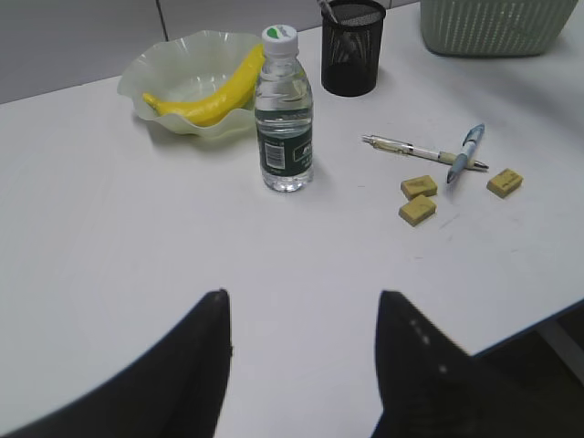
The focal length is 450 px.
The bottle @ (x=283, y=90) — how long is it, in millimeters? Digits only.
170
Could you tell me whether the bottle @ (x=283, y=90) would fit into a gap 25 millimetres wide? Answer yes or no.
No.
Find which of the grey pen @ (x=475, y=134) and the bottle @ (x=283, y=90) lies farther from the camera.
grey pen
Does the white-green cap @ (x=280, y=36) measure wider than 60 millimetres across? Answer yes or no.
No.
